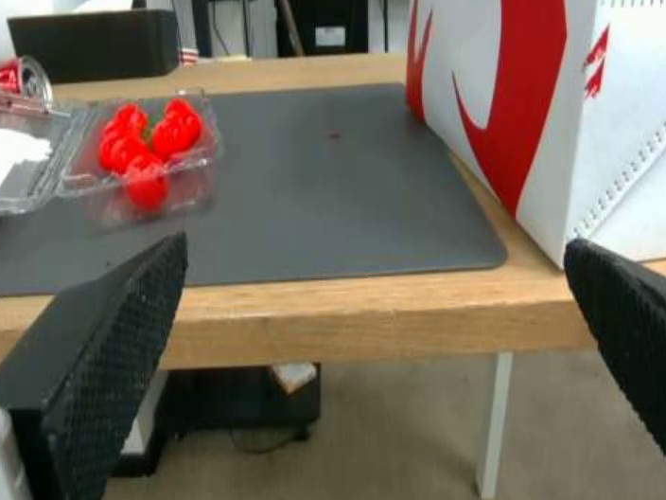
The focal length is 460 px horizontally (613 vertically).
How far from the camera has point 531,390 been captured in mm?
1348

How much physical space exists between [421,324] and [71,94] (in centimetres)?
63.8

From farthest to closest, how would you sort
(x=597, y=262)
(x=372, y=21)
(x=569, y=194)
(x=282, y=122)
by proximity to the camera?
(x=372, y=21) → (x=282, y=122) → (x=569, y=194) → (x=597, y=262)

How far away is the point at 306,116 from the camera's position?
480mm

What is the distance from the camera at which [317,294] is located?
226 mm

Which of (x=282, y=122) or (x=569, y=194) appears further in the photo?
(x=282, y=122)

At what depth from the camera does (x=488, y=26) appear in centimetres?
27.1

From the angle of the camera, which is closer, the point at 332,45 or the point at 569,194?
the point at 569,194

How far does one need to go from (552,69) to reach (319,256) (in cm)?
13.6

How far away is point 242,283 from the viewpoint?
0.773 ft

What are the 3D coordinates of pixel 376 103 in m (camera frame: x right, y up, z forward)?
(0.049, 0.124, 0.512)

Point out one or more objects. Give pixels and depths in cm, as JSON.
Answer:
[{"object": "bag", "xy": [600, 47], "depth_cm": 19.2}]

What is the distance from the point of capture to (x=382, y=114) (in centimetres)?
47.5

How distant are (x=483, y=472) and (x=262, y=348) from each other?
39.38 inches

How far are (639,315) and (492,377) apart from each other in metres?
0.974

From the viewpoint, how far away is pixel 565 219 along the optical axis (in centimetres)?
21.8

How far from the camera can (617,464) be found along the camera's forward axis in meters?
1.148

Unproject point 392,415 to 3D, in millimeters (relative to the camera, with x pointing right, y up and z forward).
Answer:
(168, -347, 1298)
